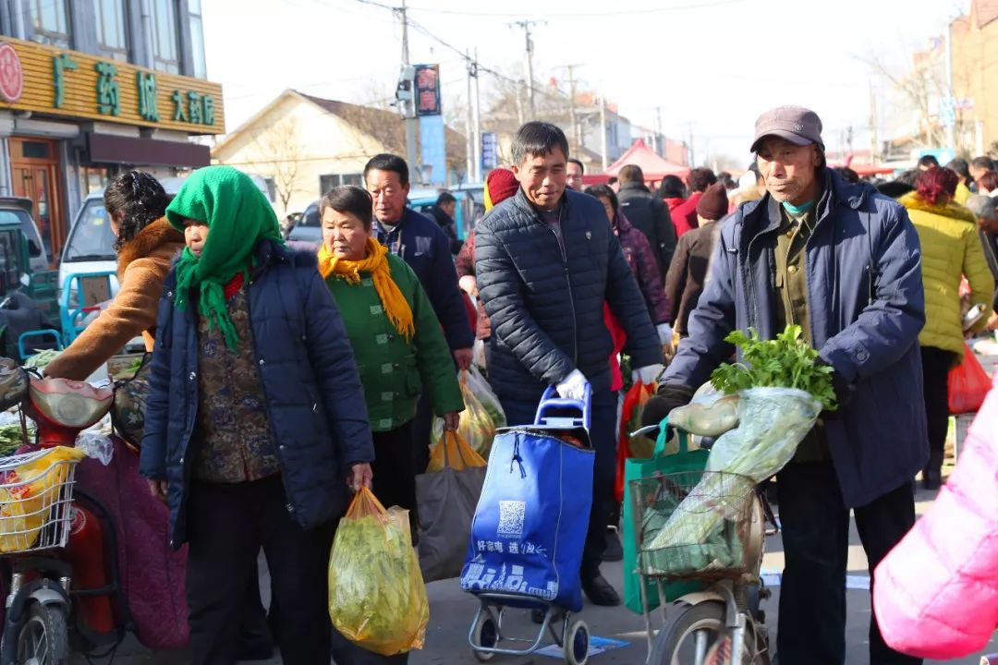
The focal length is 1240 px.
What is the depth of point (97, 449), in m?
5.04
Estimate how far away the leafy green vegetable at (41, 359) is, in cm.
539.5
